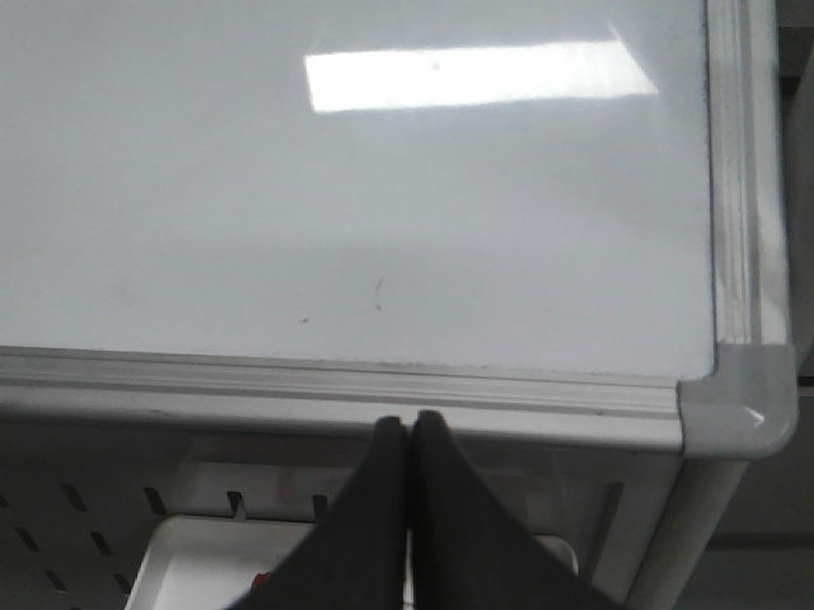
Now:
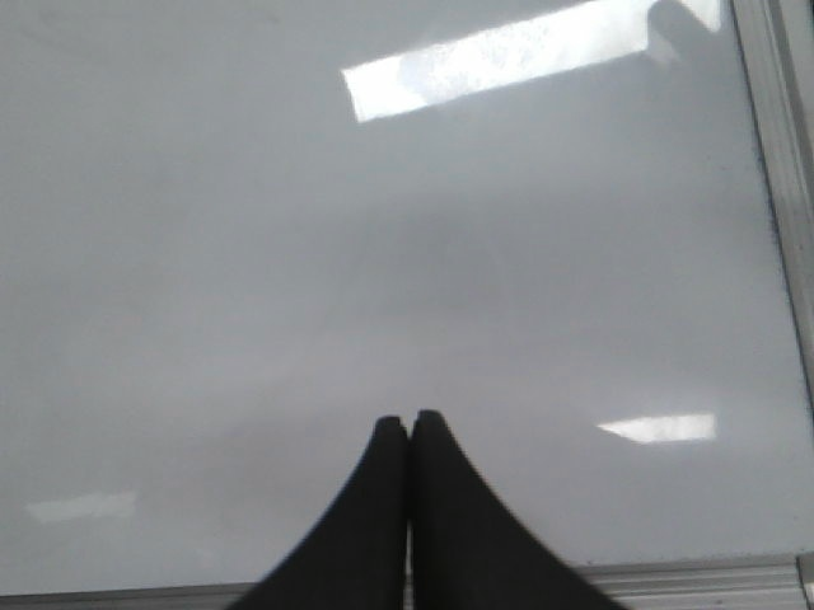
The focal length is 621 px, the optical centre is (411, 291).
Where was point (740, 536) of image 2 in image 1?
[628, 359]
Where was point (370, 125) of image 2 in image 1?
out of view
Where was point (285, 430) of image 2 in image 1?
[195, 210]
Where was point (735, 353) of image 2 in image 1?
[652, 195]
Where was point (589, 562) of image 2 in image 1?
[482, 368]
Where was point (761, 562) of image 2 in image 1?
[643, 383]
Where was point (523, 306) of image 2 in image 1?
[462, 126]
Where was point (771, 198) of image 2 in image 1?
[707, 61]
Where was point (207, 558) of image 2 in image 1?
[84, 328]
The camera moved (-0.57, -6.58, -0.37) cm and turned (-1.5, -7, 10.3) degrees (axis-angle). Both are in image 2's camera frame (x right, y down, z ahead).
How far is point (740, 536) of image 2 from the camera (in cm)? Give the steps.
Match in image 1: (628, 359)
Lens distortion: small
Without the rotation = (628, 359) rotated by (1.5, 7, -10.3) degrees = (724, 297)
Parallax in y = 297 - 536 = -239 px
Pixels from centre = 297 - 291 = 6 px
Depth = (focal length * move down - pixels from centre * move ahead) / parallax = (621 * (-6.58) - 6 * (-0.37)) / (-239) = (-4086.18 - (-2.22)) / (-239) = -4083.96 / (-239) = 17.1 cm
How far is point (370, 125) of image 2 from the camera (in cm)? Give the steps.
Match in image 1: out of view, so can't triangulate
Depth: about 20.9 cm
